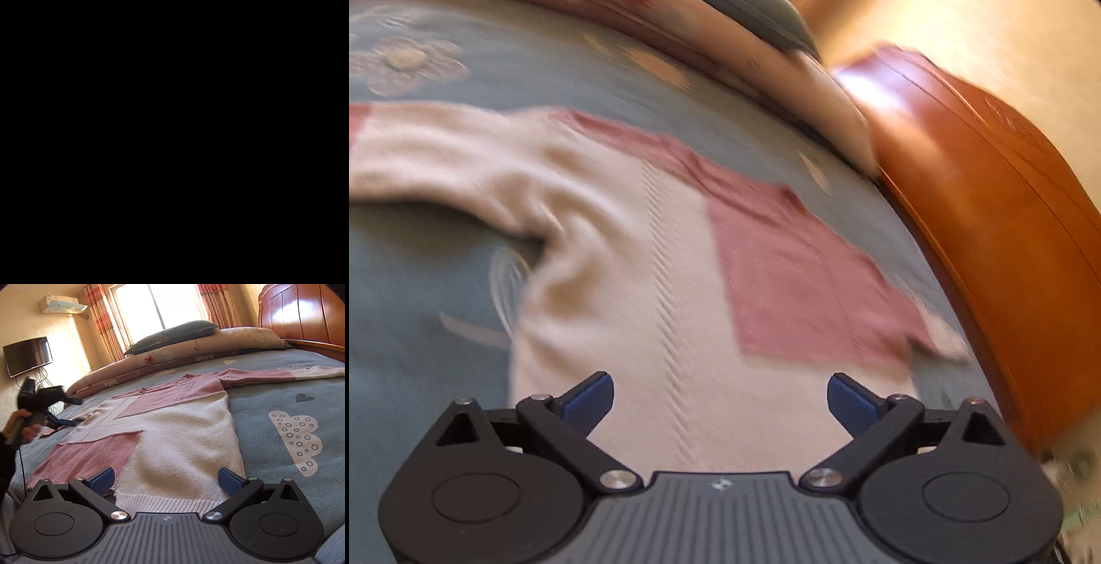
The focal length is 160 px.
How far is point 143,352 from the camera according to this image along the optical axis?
1053 mm

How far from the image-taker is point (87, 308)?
2.06 m

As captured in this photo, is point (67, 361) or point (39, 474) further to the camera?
point (67, 361)

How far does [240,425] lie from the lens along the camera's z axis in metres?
0.21

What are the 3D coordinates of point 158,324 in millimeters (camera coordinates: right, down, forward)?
(-149, -1783, 2254)

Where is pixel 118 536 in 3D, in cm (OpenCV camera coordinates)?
(-1.7, 3.6, 4.5)

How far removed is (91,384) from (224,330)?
1110 mm

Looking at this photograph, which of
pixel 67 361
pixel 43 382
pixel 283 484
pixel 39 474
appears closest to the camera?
pixel 283 484

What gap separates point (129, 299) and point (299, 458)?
3.16 m

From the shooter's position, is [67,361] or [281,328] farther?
[67,361]

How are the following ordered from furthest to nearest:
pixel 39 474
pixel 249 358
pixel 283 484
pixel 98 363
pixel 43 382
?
pixel 98 363
pixel 43 382
pixel 249 358
pixel 39 474
pixel 283 484

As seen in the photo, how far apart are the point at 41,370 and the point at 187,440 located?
2228mm

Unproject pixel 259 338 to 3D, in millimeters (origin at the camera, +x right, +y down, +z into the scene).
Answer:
(562, -566, 730)

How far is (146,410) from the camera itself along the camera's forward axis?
0.36 meters

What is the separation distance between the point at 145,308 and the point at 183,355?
81.84 inches

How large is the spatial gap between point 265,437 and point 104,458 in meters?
0.23

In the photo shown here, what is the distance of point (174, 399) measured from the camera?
36.9cm

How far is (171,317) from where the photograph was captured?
2.13 m

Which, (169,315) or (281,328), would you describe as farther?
(169,315)

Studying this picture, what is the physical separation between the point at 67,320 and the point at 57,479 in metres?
2.92

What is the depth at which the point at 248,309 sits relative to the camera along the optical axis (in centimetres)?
157.6

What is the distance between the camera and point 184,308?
6.560 feet

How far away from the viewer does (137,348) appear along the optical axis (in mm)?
1057
